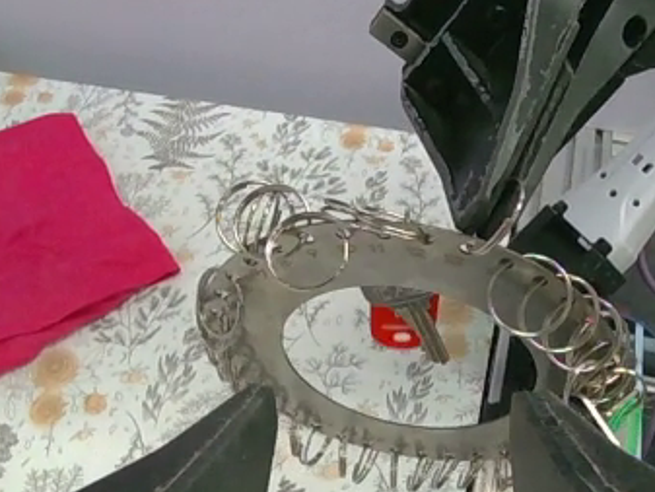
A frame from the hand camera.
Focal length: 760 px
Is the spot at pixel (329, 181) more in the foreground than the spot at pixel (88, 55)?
Yes
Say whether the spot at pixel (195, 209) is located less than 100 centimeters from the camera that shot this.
Yes
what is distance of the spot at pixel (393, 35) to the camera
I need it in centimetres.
26.1 centimeters
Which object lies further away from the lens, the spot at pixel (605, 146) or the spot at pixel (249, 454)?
The spot at pixel (605, 146)
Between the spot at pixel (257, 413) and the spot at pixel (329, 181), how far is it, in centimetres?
69.0 centimeters
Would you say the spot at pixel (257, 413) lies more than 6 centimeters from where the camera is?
Yes
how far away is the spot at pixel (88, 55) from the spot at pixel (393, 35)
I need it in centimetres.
80.4 centimeters
